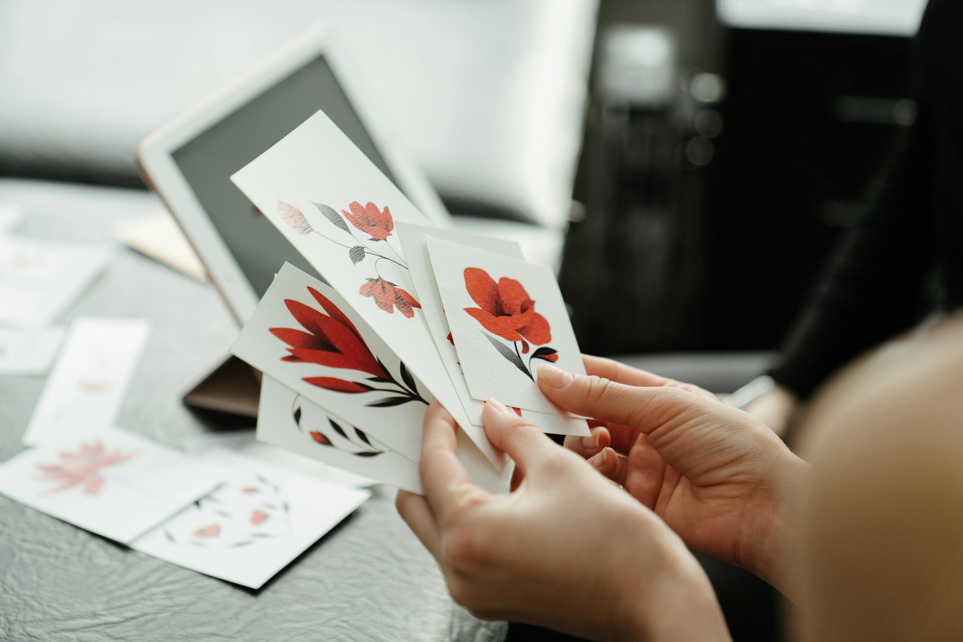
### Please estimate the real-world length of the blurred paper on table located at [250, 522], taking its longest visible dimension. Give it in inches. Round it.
5 in.

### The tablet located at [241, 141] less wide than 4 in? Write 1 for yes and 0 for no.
0

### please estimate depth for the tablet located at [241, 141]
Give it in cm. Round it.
52 cm.

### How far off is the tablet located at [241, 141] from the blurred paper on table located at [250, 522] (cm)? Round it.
24 cm.

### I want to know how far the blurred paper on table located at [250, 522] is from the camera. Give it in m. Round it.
0.43 m.

